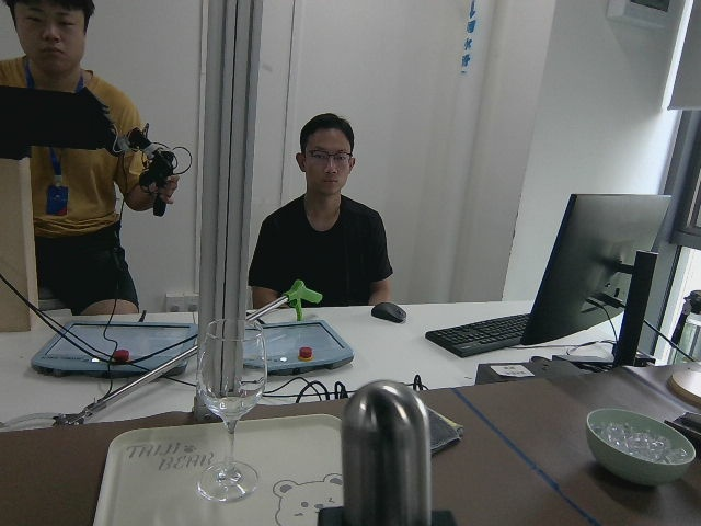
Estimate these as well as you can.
viewer distance to the spot at pixel (x=315, y=504) (inches): 22.9
depth excess of the spot at pixel (x=489, y=91) over the spot at pixel (x=566, y=278) (inches): 58.7
range to the spot at pixel (x=456, y=385) (inches): 44.9
the spot at pixel (x=81, y=399) distance from viewpoint (inches): 36.9
the spot at pixel (x=494, y=206) distance to camera (inches): 98.9
estimated depth of the spot at pixel (x=508, y=198) (inches): 95.6
straight-line distance the spot at pixel (x=566, y=278) to the spot at pixel (x=81, y=399) (inches): 37.8
